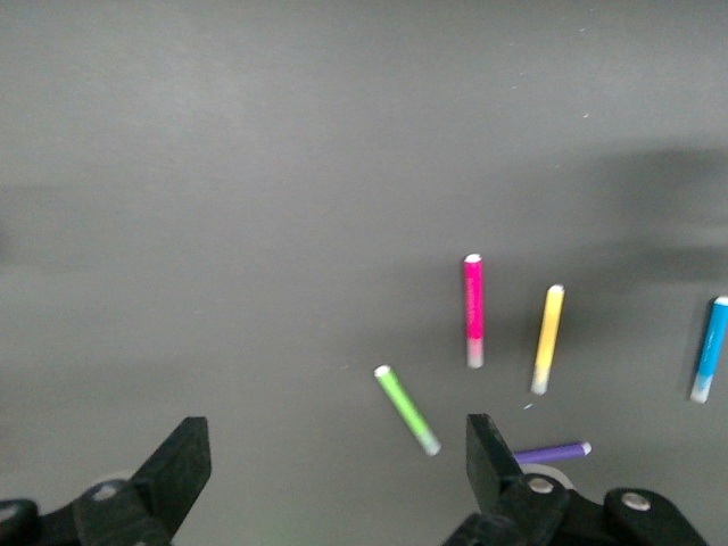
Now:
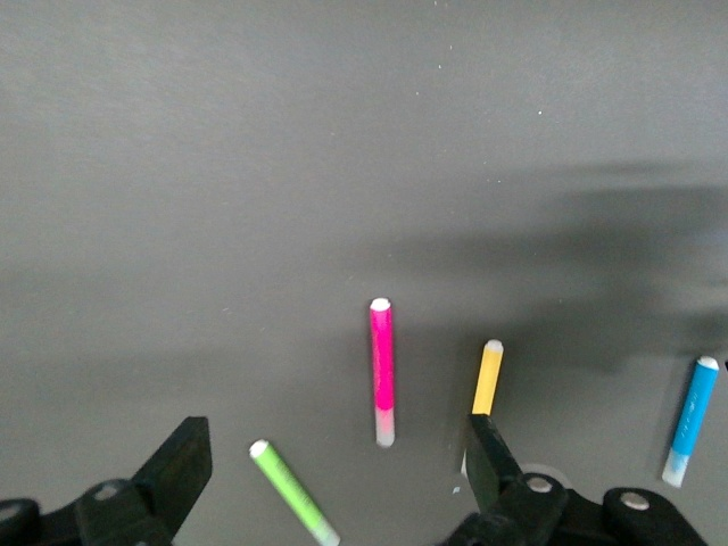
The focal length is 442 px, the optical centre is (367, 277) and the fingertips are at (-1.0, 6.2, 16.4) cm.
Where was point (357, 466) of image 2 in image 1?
[454, 385]
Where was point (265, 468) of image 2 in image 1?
[387, 386]
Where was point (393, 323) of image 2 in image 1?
[482, 272]
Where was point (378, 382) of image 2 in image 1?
[471, 318]
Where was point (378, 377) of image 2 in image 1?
[471, 314]
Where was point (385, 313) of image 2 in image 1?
[476, 265]
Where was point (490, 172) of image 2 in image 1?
[551, 159]
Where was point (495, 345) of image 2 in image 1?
[557, 289]
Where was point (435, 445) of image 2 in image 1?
[513, 367]
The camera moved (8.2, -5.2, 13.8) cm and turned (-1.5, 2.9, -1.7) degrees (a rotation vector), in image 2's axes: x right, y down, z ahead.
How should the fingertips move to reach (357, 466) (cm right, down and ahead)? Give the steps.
Match in image 1: (454, 385)
Lens distortion: small
Corrected for the turn = (454, 385) rotated by (1.5, -2.9, 1.7) degrees = (428, 374)
Disparity in y = 374 - 466 = -92 px
Pixels from centre = 374 - 277 = 97 px
Depth = (focal length * move down - pixels from centre * move ahead) / disparity = (442 * (-5.2) - 97 * 13.8) / (-92) = (-2298.4 - 1338.6) / (-92) = -3637 / (-92) = 39.5 cm
Right of the camera = (x - centre x) * depth / focal length = (357 - 367) * 39.5 / 442 = -0.9 cm
Down from the camera = (y - centre y) * depth / focal length = (466 - 277) * 39.5 / 442 = 16.9 cm
Offset = (right, down, depth) - fingertips = (-0.9, 16.9, 39.5) - (-1.0, 6.2, 16.4) = (0.1, 10.7, 23.1) cm
Between the fingers? no
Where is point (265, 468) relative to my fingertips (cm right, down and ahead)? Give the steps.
Match in image 1: (387, 386)
Lens distortion: small
Corrected for the turn = (387, 386) rotated by (1.5, -2.9, 1.7) degrees = (362, 374)
Disparity in x = 362 - 265 = 97 px
Pixels from centre = 362 - 367 = -5 px
Depth = (focal length * move right - pixels from centre * move ahead) / disparity = (442 * 8.2 - (-5) * 13.8) / 97 = (3624.4 - (-69)) / 97 = 3693.4 / 97 = 38.1 cm
Right of the camera = (x - centre x) * depth / focal length = (265 - 367) * 38.1 / 442 = -8.8 cm
Down from the camera = (y - centre y) * depth / focal length = (468 - 277) * 38.1 / 442 = 16.5 cm
Offset = (right, down, depth) - fingertips = (-8.8, 16.5, 38.1) - (-1.0, 6.2, 16.4) = (-7.8, 10.3, 21.7) cm
Between the fingers? no
